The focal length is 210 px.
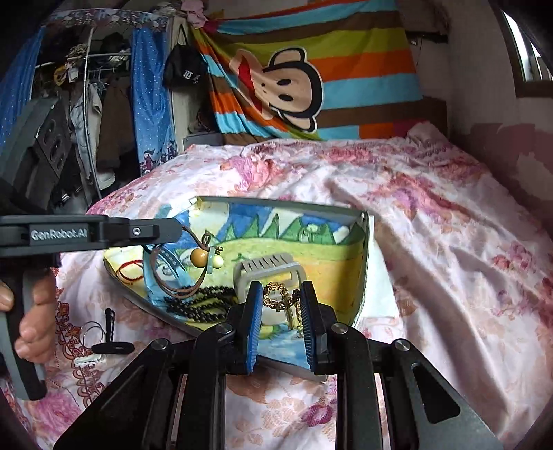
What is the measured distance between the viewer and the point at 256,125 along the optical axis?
4.095 feet

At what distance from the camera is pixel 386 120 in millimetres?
1169

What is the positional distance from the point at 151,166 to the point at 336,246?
4.035 ft

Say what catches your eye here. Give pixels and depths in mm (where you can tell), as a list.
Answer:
- ring (93, 331)
- black clip (111, 334): 189 mm
- gold chain (280, 296)
- floral bedspread (432, 225): 361 mm

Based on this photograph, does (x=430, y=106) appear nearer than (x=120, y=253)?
No

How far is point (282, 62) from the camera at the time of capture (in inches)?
44.44

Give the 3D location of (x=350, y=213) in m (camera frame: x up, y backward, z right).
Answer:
(0.032, -0.314, 0.112)

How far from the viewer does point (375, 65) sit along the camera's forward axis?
1005 mm

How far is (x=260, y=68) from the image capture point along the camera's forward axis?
3.902 ft

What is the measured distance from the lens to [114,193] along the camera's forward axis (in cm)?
50.5

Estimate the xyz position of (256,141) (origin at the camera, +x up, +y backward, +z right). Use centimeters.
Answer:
(57.8, -123.5, -13.1)

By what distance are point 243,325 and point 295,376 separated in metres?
0.097

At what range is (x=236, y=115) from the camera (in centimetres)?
117.0

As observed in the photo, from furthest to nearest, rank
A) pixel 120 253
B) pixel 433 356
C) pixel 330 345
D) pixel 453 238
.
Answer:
pixel 453 238 > pixel 120 253 > pixel 433 356 > pixel 330 345

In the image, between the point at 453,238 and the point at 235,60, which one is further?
the point at 235,60

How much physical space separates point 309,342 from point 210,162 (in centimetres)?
63.5

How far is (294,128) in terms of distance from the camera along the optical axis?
132.2 centimetres

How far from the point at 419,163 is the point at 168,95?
1548mm
